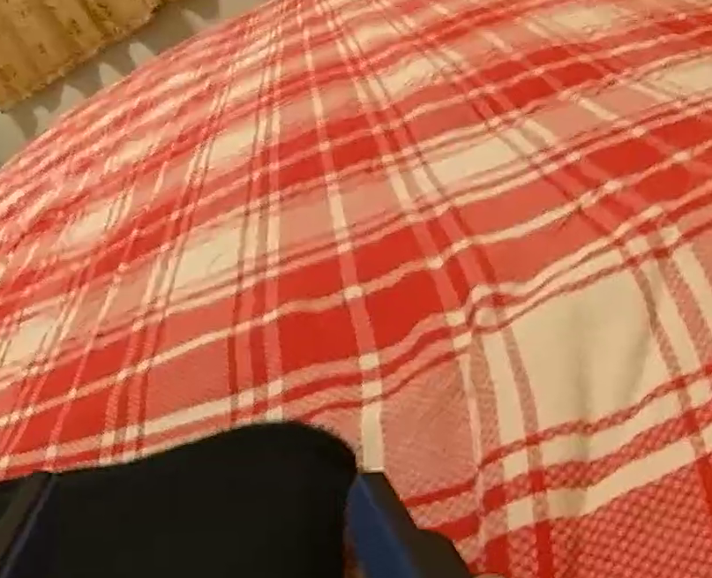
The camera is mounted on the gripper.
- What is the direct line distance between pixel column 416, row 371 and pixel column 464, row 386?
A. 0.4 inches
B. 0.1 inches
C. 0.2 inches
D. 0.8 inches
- D
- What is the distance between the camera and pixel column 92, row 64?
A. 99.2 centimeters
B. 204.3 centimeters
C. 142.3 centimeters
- B
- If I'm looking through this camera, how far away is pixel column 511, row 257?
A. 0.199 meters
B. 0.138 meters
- A
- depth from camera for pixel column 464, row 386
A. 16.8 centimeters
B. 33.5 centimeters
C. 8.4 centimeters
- A
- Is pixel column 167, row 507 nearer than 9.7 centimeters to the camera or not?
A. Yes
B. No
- B
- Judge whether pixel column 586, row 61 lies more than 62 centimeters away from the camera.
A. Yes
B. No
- B
